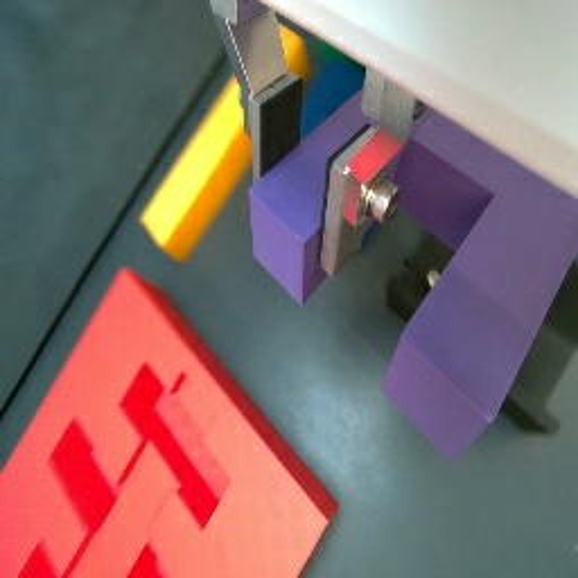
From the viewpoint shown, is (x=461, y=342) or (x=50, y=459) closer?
(x=461, y=342)

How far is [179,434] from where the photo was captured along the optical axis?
31.6 centimetres

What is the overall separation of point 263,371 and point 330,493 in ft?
0.307

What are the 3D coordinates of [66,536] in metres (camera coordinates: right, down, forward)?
(-0.168, 0.143, 0.273)

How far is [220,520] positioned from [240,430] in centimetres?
4.7

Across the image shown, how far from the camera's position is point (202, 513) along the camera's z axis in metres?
0.262

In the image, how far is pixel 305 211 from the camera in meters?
0.145

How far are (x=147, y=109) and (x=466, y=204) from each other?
33.6 cm

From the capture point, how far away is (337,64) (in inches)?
12.68

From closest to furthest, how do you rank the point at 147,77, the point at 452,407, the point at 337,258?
the point at 452,407, the point at 337,258, the point at 147,77

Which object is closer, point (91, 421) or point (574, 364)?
point (574, 364)

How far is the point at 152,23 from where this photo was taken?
0.362m

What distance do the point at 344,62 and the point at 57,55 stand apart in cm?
27.4

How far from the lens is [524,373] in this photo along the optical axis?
0.252 meters

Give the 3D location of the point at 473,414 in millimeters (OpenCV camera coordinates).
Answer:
(60, 29, 111)

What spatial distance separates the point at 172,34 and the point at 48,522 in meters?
0.362

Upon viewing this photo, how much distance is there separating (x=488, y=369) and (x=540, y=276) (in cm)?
3.9

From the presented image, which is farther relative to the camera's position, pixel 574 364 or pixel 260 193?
pixel 574 364

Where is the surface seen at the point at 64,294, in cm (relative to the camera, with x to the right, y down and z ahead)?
(-23.7, 0.3, 38.2)

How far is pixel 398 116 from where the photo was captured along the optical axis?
0.107 metres

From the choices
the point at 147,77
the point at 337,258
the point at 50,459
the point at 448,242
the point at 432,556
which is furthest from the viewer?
the point at 147,77

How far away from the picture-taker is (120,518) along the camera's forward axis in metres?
0.275

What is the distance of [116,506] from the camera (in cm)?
27.8
